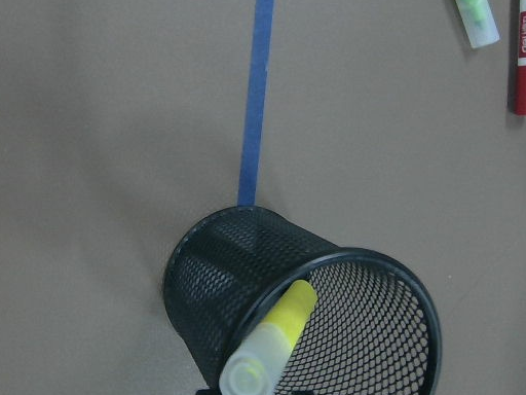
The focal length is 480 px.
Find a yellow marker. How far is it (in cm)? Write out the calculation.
Pixel: (254, 369)
Opposite edges: (249, 333), (291, 353)
Size in pixels = sqrt((291 - 249)^2 + (353 - 333)^2) = 47 px
Actual size: about 1.4 cm
Distance = focal length * actual size / size in pixels = 480 * 1.4 / 47 = 14.3 cm
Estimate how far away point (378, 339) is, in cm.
20.8
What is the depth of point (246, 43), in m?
0.24
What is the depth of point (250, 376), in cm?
14.1
